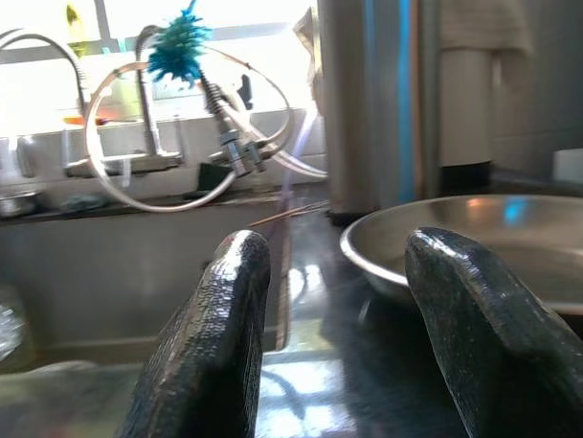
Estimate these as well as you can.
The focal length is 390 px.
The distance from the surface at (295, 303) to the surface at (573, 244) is 7.5 inches.
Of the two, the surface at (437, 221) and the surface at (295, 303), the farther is the surface at (437, 221).
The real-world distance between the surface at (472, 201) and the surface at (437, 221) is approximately 1.3 inches.
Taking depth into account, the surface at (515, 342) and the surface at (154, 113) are 25.1 inches apart.
